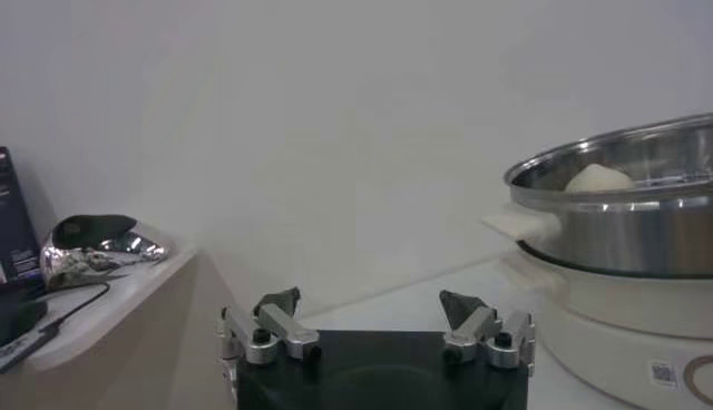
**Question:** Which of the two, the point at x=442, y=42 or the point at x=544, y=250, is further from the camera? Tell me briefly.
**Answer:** The point at x=442, y=42 is further away.

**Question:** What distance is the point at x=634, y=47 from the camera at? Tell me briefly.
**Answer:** 676 mm or so.

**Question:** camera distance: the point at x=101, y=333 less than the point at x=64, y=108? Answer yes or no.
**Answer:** Yes

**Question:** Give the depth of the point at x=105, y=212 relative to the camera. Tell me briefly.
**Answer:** I'd estimate 663 mm.

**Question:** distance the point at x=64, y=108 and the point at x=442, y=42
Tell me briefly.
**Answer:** Close to 670 mm.

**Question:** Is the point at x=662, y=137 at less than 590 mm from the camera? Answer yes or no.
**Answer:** Yes

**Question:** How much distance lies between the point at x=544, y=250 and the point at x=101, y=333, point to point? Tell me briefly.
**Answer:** approx 470 mm

